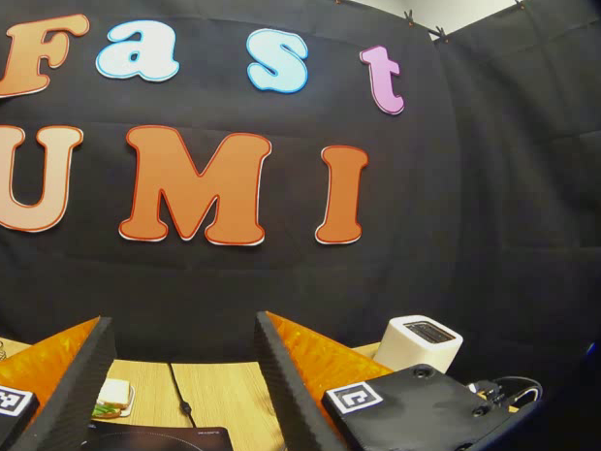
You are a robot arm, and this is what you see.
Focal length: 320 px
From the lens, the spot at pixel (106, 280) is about 59.3 cm away.
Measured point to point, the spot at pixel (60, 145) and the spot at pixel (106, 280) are 38.0 cm apart.
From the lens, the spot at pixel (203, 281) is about 67.9 cm away.
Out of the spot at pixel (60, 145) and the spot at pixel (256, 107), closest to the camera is the spot at pixel (60, 145).
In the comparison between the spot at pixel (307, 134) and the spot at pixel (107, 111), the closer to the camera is the spot at pixel (107, 111).
